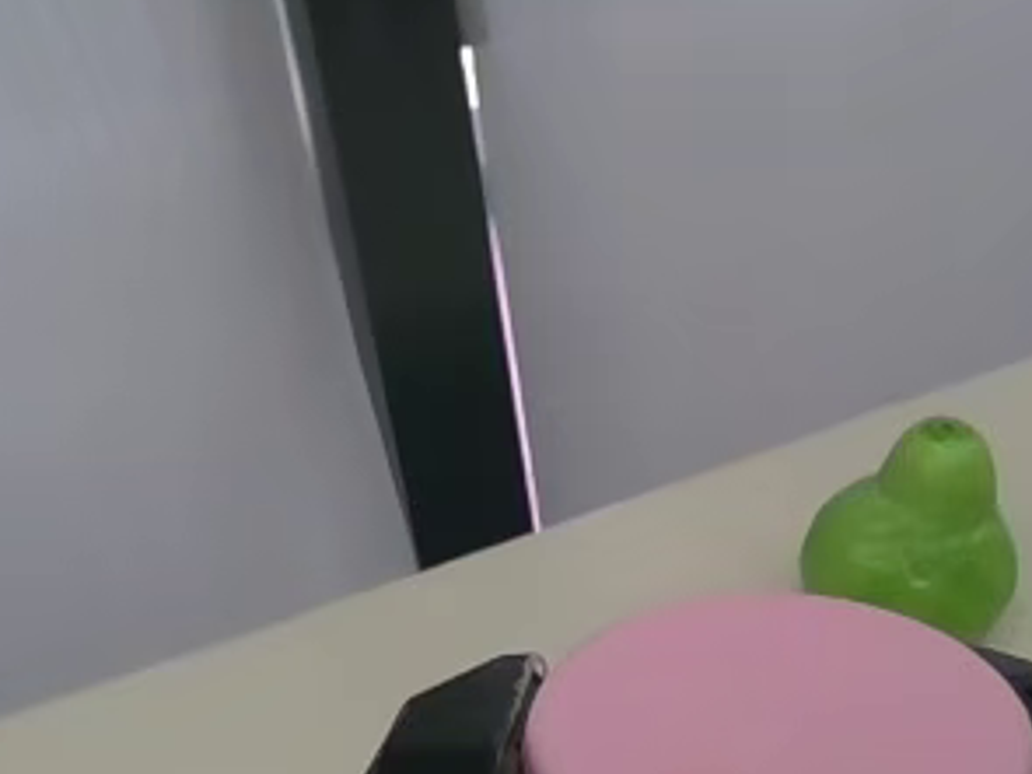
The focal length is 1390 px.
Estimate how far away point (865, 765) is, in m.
0.08
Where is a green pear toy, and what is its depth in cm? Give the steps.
Pixel: (914, 541)
Edges: (841, 491), (1011, 545)
Size in the image = √((1011 − 841)² + (545 − 491)²) = 178 px
Physical size ≈ 6.0 cm
Distance from the camera = focal length × physical size / size in the image = 1390 × 6.0 / 178 = 46.9 cm
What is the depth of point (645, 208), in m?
0.74
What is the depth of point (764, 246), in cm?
79.2
